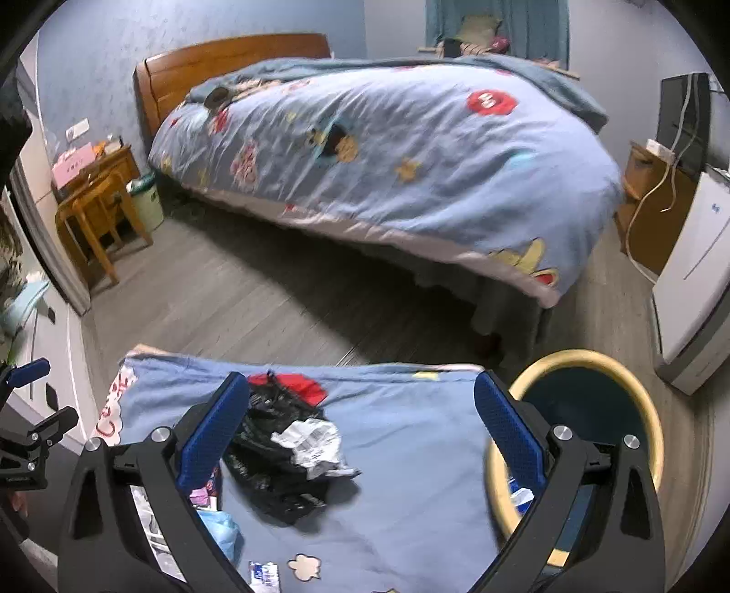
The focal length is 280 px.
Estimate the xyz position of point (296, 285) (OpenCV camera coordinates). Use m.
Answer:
(-0.183, -0.038, 0.777)

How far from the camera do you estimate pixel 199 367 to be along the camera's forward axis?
31.3cm

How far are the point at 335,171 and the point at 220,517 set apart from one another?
1.866 feet

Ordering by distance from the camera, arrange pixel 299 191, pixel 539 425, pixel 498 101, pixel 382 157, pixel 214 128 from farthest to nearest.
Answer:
pixel 214 128
pixel 299 191
pixel 382 157
pixel 498 101
pixel 539 425

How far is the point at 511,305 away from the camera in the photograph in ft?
1.396

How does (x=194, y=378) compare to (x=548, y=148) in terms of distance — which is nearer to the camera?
(x=548, y=148)

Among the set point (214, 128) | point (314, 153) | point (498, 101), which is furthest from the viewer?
point (214, 128)

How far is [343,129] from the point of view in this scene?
1.542 feet

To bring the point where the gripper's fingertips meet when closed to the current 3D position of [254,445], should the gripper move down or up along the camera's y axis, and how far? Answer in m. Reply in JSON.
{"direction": "down", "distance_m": 0.075}

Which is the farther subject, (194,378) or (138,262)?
(138,262)

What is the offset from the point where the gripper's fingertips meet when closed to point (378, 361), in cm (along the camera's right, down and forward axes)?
(3.6, 9.7, 46.8)

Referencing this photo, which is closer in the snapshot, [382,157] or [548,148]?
[548,148]

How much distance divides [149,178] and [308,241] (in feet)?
3.380

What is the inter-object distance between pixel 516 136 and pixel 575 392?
347 mm

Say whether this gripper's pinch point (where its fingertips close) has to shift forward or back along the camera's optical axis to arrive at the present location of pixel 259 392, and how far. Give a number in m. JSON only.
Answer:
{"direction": "forward", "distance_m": 0.119}

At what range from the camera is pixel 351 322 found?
676mm

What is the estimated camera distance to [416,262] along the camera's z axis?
516 mm

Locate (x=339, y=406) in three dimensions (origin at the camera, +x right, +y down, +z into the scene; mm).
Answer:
(-23, 114, 283)

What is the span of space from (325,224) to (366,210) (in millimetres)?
113

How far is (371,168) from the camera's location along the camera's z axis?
1.478ft

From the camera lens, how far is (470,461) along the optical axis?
8.88 inches

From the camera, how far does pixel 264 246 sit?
92.5cm

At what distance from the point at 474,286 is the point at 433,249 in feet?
0.489

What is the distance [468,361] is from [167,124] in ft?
5.926

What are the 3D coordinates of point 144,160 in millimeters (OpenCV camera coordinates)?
(-1408, -901, 1252)

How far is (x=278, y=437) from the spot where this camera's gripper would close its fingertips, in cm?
12.3

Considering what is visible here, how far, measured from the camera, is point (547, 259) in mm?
238
